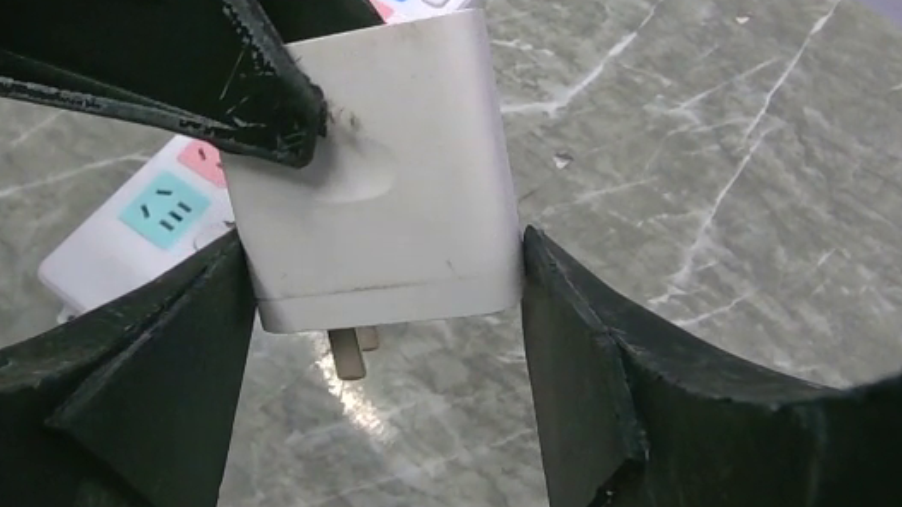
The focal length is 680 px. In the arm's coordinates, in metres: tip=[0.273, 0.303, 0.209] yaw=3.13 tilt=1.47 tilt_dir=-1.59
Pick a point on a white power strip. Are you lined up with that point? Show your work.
White power strip: pixel (170, 209)
Where the gripper would land if lowered straight down: (385, 246)
Error right in the picture ≈ -0.109 m
Error up in the picture ≈ 0.102 m
Picture right, in the arm's axes = (cos(yaw), sin(yaw)) = (cos(3.13), sin(3.13)) = (-1.000, 0.012)
Picture up, in the arm's axes = (-sin(yaw), cos(yaw)) = (-0.012, -1.000)
Move = error right * picture right + error up * picture up = -0.109 * (-1.000, 0.012) + 0.102 * (-0.012, -1.000) = (0.108, -0.103) m
New position = tip + move = (0.273, 0.303) + (0.108, -0.103) = (0.381, 0.200) m
Length of the move = sqrt(0.108^2 + (-0.103)^2) = 0.149 m
Lined up (within 0.02 m)? 0.149 >= 0.02, so no
